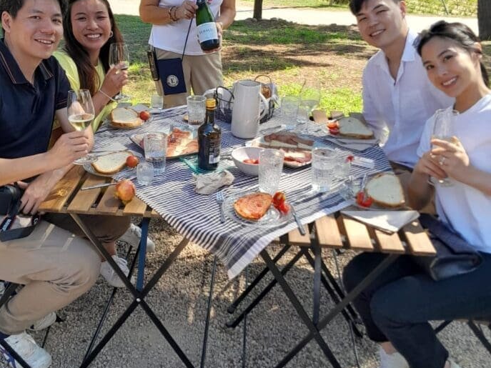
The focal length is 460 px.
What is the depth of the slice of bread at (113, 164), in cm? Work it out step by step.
Endpoints: (91, 165), (130, 155)
Real size ≈ 18.4 cm
Size in pixels = √((130 − 91)² + (165 − 155)²) = 40 px
Distance = focal length × real size ÷ size in pixels = 460 × 18.4 ÷ 40 = 211.6 cm
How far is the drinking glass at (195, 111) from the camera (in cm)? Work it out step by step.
Endpoints: (196, 95), (196, 131)
Real size ≈ 20.2 cm
Size in pixels = 131 − 95 = 36 px
Distance = focal length × real size ÷ size in pixels = 460 × 20.2 ÷ 36 = 258.1 cm
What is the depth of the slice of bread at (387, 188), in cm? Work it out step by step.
Endpoints: (364, 190), (403, 190)
Real size ≈ 15.3 cm
Size in pixels = 403 − 364 = 39 px
Distance = focal length × real size ÷ size in pixels = 460 × 15.3 ÷ 39 = 180.5 cm
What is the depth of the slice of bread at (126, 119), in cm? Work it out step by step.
Endpoints: (110, 117), (143, 121)
Real size ≈ 19.0 cm
Size in pixels = √((143 − 110)² + (121 − 117)²) = 33 px
Distance = focal length × real size ÷ size in pixels = 460 × 19.0 ÷ 33 = 264.8 cm
